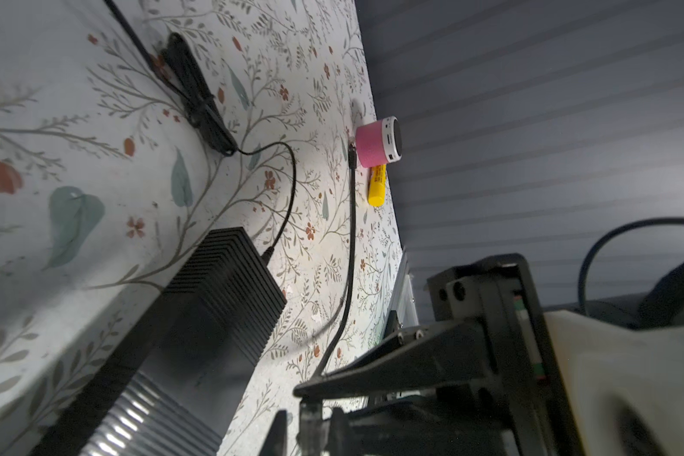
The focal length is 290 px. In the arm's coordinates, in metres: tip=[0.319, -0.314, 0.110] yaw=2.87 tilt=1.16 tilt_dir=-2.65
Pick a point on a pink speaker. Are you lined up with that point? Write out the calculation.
Pink speaker: pixel (376, 135)
Going straight down, the gripper lands at: (171, 402)
Error right in the picture ≈ 0.296 m
Error up in the picture ≈ 0.292 m
Picture right, in the arm's axes = (cos(yaw), sin(yaw)) = (cos(2.87), sin(2.87)) = (-0.963, 0.268)
Picture up, in the arm's axes = (-sin(yaw), cos(yaw)) = (-0.268, -0.963)
Move = error right × picture right + error up × picture up = 0.296 × (-0.963, 0.268) + 0.292 × (-0.268, -0.963) = (-0.363, -0.202) m
Target = tip + move = (0.319, -0.314) + (-0.363, -0.202) = (-0.044, -0.516) m
Length of the move = √((-0.363)² + (-0.202)²) = 0.415 m
Lined up (within 0.02 m)? 0.415 ≥ 0.02, so no
